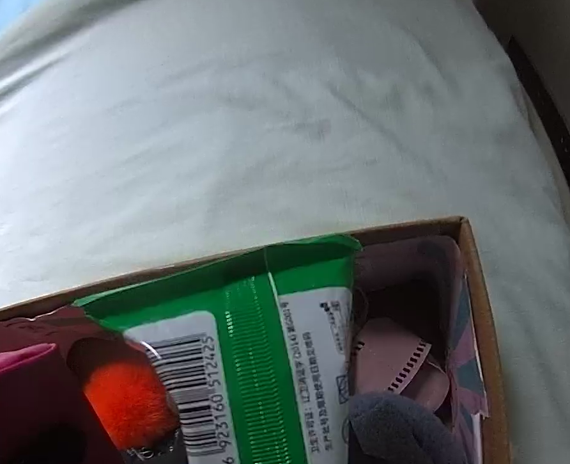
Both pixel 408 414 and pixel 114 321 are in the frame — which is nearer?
pixel 114 321

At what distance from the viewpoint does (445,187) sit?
0.793ft

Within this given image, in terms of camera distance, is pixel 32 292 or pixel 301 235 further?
pixel 32 292

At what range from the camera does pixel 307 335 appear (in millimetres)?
80

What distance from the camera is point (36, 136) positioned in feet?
1.246

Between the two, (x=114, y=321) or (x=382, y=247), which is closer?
(x=114, y=321)

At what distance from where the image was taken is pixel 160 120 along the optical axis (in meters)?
0.330

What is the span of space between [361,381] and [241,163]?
0.597 feet

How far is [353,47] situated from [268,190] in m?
0.146

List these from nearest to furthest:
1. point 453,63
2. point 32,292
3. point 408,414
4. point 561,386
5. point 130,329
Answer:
point 130,329, point 408,414, point 561,386, point 453,63, point 32,292

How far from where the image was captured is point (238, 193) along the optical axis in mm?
283

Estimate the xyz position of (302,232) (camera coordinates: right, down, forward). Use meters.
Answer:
(0.011, 0.000, 0.258)

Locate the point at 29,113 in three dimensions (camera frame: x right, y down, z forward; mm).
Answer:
(-307, -167, 398)

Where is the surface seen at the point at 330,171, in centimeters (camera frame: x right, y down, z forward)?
(3.1, -4.2, 26.8)

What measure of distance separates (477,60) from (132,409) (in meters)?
0.347

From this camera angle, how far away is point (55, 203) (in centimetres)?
33.8

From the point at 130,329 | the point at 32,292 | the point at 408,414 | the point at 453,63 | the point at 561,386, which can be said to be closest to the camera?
the point at 130,329

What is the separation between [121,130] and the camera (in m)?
0.340

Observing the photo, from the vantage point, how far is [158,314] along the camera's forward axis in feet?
0.270

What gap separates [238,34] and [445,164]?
22.3cm

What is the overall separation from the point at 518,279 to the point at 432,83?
15.5cm

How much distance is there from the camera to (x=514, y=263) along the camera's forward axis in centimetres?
21.7

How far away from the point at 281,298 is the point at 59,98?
0.438 m
